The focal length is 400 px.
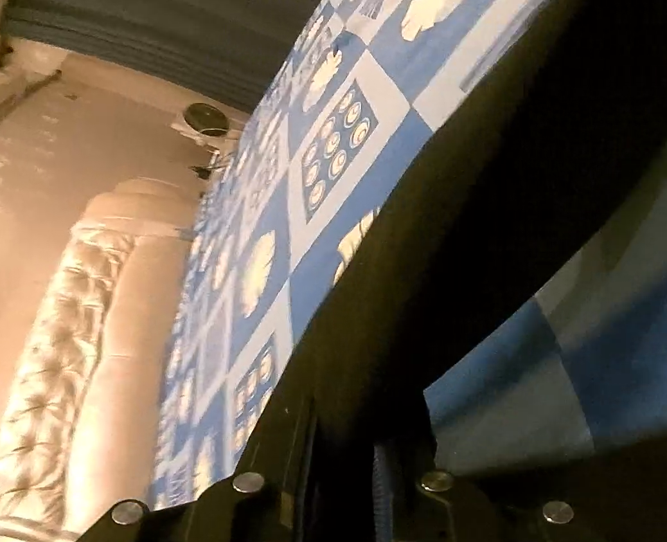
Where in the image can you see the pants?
(524, 198)

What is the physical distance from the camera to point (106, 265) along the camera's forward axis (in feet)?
4.548

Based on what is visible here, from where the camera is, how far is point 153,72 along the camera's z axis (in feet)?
8.243

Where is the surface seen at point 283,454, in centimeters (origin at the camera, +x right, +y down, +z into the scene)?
(-1.2, 4.4, 8.8)

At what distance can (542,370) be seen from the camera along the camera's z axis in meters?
0.122

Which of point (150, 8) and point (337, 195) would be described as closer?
point (337, 195)

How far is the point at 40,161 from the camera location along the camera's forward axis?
71.96 inches

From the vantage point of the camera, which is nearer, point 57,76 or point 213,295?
point 213,295

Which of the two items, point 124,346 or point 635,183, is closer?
point 635,183

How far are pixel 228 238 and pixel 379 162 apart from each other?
0.653 meters

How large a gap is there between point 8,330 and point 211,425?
1314 millimetres

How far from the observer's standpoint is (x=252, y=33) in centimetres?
236.0

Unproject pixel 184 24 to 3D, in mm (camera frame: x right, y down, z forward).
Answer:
(-1045, -1759, 2282)

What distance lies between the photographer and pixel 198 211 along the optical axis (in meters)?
1.679

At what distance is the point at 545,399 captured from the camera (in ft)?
0.382

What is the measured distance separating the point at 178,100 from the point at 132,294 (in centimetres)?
203.9

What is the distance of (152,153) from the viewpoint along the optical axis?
2.227m

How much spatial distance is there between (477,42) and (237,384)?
1.468 ft
